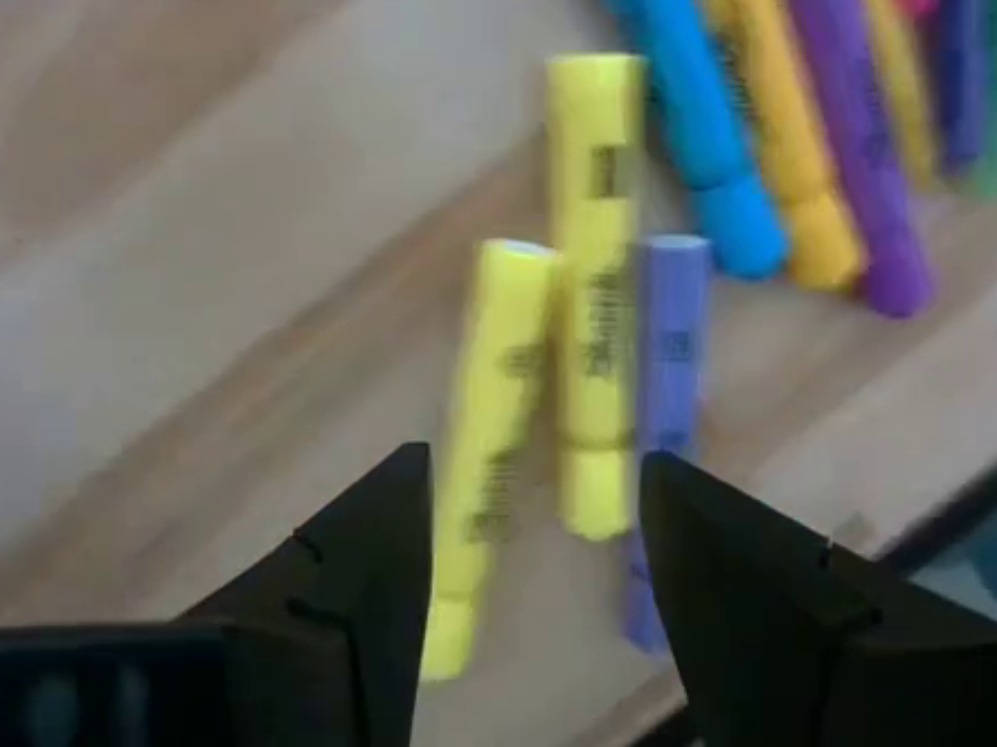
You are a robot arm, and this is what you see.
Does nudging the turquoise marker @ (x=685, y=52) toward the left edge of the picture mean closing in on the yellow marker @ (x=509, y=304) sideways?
yes
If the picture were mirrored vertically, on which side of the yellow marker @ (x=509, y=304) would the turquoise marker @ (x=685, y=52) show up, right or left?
right
